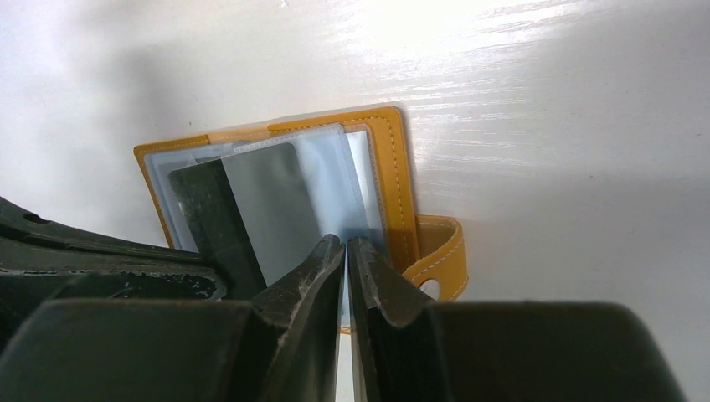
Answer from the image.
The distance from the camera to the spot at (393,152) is 14 cm.
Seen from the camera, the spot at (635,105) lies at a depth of 10 cm.
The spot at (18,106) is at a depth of 28 cm.
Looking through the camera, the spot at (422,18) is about 12 cm away.
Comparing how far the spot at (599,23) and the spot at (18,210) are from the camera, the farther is the spot at (18,210).
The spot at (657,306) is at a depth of 11 cm.
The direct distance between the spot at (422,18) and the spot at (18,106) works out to 32 cm.
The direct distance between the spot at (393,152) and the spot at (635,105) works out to 7 cm.
